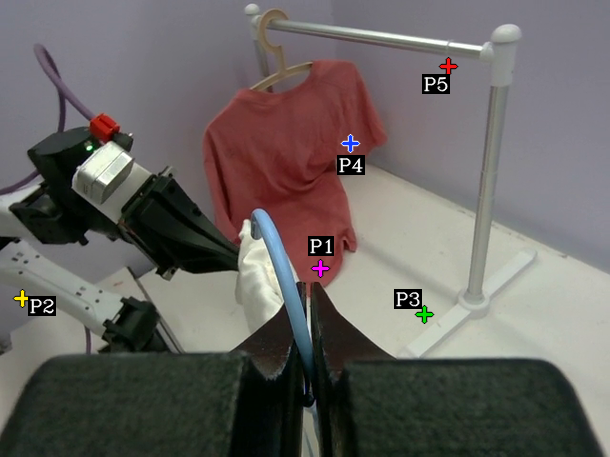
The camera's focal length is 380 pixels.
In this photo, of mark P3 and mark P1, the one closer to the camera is mark P3.
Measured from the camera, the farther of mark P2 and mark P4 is mark P4.
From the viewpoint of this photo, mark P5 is 0.78 m away.
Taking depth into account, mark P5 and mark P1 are 0.51 m apart.
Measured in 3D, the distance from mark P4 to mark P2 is 0.85 m.
